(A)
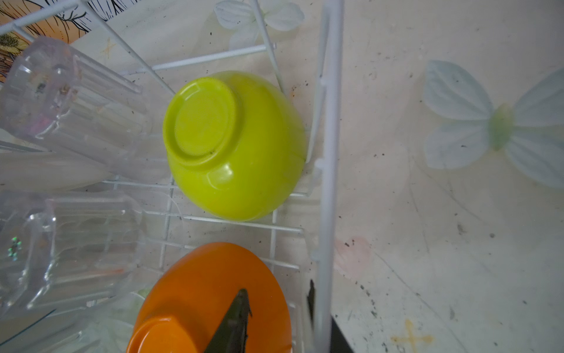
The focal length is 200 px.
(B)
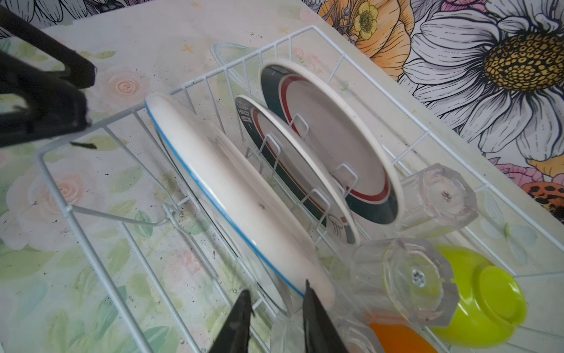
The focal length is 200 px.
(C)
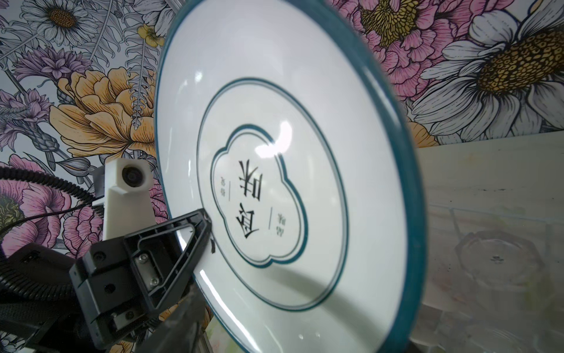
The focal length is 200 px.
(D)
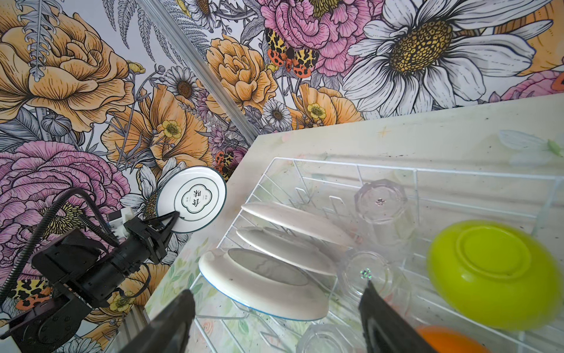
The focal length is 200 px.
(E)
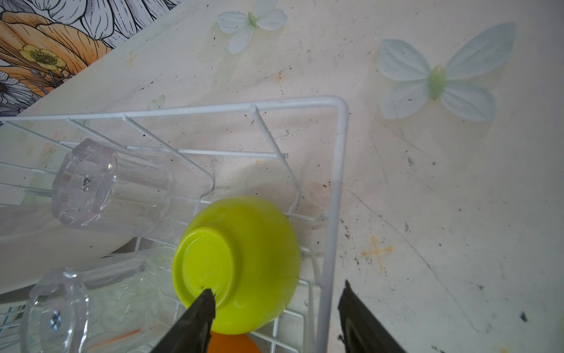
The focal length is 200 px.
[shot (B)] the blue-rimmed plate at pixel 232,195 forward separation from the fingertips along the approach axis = 14 millimeters
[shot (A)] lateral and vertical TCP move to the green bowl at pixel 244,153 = left by 16 millimeters, up by 54 millimeters
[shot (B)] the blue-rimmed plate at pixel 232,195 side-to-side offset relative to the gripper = left by 18 millimeters
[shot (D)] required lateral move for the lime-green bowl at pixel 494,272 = right
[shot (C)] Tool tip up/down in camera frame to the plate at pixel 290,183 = up
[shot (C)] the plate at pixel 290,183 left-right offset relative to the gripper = right by 7 millimeters
